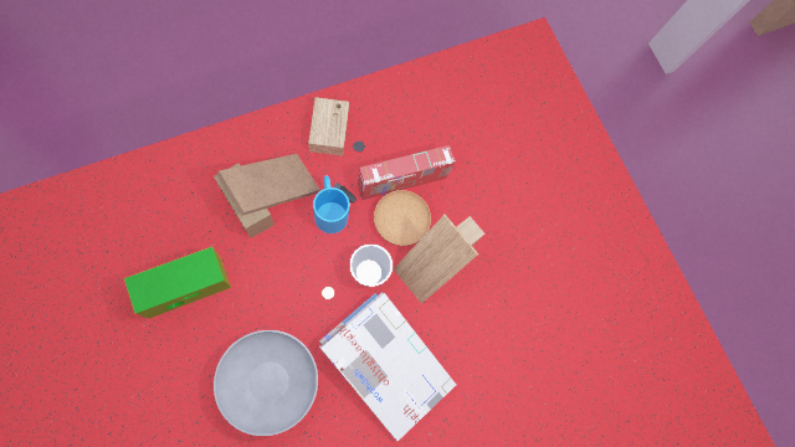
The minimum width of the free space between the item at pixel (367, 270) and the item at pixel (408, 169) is 11.0 centimetres.
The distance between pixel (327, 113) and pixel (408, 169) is 21.1 centimetres.
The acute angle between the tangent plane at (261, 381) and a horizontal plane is 0°.
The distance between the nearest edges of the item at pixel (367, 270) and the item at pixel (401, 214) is 3.4 centimetres.
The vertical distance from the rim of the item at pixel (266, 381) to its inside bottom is 5.0 centimetres.
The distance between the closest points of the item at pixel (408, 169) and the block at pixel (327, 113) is 6.7 centimetres.
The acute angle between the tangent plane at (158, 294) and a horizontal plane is 0°.
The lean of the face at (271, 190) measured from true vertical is 55°.
